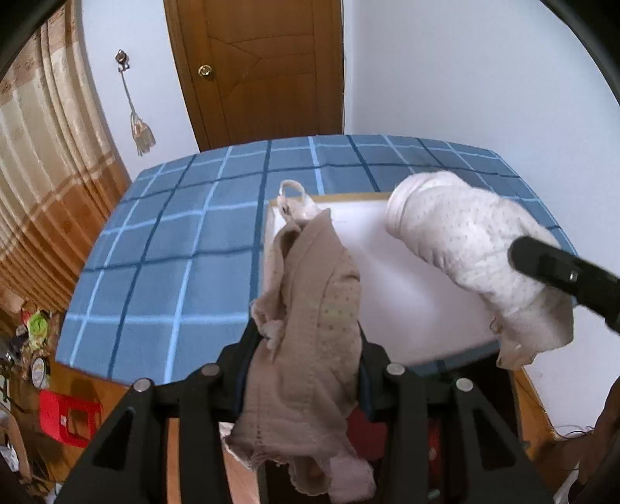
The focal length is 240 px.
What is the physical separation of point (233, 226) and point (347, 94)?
122.8 cm

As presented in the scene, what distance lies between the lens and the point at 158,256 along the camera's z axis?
35.8 cm

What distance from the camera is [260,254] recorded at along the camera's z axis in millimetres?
349

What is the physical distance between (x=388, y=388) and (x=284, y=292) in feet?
0.187

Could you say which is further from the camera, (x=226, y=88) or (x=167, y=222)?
(x=226, y=88)

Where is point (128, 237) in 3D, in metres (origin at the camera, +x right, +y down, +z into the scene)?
(-0.363, -0.054, 0.394)

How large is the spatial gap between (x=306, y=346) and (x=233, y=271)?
271 mm

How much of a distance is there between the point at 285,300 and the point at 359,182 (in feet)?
1.343

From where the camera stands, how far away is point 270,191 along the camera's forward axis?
44.2cm

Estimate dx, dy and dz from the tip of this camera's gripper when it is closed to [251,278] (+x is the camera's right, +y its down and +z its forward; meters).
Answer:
(-0.075, -0.014, 0.195)

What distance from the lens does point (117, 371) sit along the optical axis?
23.6 centimetres

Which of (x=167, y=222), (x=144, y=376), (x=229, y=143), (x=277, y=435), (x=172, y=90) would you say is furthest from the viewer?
(x=229, y=143)

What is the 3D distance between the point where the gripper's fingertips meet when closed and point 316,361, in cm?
5.0

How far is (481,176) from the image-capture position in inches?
19.05

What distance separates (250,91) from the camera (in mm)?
955

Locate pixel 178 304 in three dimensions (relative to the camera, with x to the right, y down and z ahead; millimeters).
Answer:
(-181, 58, 303)

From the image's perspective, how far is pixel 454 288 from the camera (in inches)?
11.68

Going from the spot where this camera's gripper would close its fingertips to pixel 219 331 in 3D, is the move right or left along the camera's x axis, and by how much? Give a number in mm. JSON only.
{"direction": "left", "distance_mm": 107}

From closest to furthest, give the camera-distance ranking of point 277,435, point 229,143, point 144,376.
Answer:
1. point 277,435
2. point 144,376
3. point 229,143

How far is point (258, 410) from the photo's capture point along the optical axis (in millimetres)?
68

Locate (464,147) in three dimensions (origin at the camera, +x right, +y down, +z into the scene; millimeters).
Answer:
(514, -378, 587)

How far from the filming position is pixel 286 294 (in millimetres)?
100

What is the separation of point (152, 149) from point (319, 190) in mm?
1061

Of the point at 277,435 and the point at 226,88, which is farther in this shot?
the point at 226,88

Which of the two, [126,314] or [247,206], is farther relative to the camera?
[247,206]

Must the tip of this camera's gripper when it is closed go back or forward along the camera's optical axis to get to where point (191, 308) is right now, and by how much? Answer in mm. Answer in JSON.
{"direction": "forward", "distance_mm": 169}

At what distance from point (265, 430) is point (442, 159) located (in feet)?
2.224
